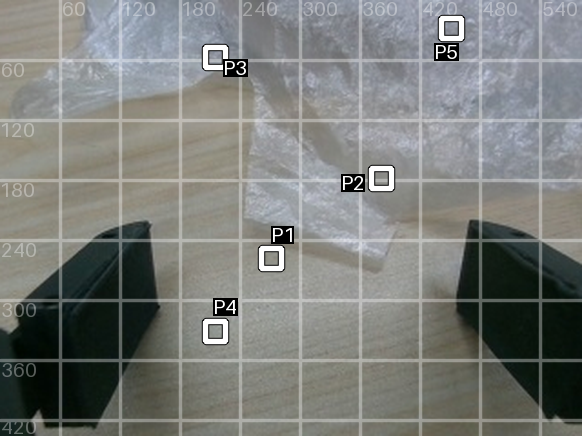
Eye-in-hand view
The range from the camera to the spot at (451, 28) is 173mm.
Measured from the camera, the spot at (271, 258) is 120mm away.
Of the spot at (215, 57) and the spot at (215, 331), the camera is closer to the spot at (215, 331).
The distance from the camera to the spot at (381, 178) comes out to 135mm.
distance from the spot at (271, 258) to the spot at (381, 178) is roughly 47mm
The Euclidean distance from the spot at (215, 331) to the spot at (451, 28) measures 159mm.
